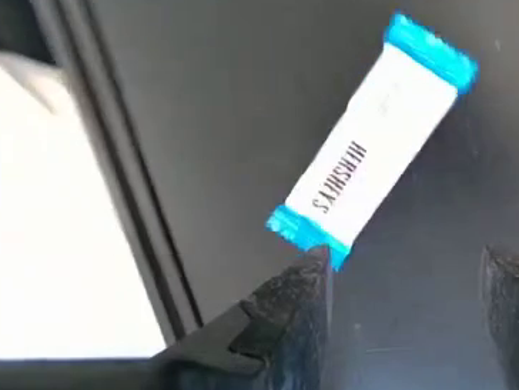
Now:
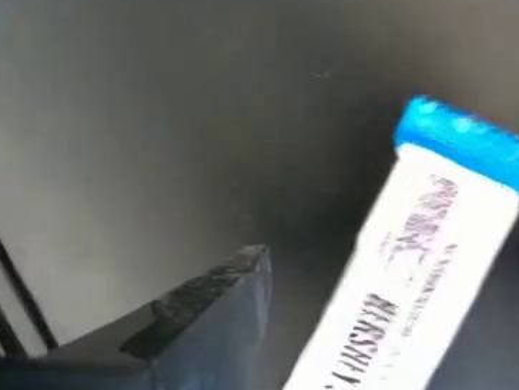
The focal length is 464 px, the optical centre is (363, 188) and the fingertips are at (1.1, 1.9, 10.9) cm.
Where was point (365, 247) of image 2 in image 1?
[353, 108]
